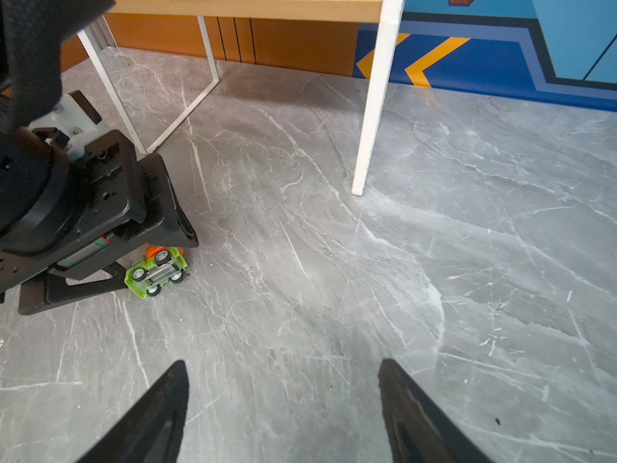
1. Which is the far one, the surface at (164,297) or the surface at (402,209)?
the surface at (402,209)
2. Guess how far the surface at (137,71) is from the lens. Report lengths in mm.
479 millimetres
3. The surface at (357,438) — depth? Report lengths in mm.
175 millimetres
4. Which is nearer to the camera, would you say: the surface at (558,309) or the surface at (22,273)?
the surface at (22,273)
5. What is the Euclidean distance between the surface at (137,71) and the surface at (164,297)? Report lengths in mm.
488 millimetres
